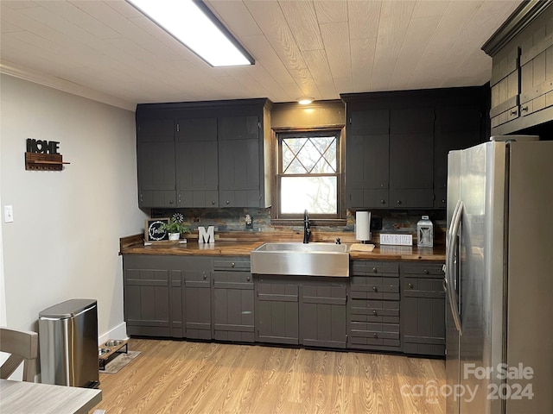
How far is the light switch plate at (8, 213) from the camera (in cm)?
263.5
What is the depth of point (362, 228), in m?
3.783
